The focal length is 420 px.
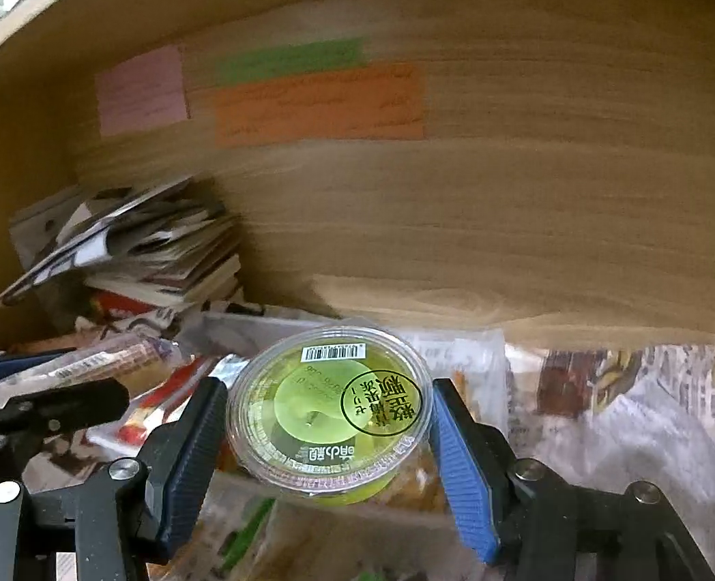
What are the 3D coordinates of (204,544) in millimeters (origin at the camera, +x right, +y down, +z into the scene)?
(-97, 167, 226)

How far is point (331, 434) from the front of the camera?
0.107 meters

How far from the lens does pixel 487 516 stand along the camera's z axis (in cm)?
6.9

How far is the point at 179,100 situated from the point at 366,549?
426mm

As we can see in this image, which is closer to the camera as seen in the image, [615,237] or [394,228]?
[615,237]

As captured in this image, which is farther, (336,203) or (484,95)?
(336,203)

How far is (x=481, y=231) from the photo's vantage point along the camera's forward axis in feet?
1.140

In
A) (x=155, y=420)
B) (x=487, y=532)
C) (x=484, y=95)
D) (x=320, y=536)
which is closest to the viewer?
(x=487, y=532)

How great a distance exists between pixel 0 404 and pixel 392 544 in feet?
0.725

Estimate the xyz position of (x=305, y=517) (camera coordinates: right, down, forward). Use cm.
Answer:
(-2.5, 11.8, 19.5)

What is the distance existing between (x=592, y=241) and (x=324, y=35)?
28.2 centimetres

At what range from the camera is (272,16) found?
12.02 inches

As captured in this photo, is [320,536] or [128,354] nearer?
[128,354]

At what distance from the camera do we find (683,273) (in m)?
0.293

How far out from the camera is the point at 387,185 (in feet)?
1.168

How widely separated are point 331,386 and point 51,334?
19.89 inches

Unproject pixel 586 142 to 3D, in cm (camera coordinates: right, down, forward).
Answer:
(18.1, -11.3, 28.0)

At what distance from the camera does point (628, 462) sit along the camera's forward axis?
0.825ft

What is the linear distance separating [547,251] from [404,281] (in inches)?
5.36

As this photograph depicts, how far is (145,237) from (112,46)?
18.9 centimetres

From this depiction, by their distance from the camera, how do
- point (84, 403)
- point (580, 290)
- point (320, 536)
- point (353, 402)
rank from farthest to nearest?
point (580, 290), point (320, 536), point (84, 403), point (353, 402)

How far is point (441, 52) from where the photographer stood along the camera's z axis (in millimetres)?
285

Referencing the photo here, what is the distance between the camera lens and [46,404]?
0.119 metres
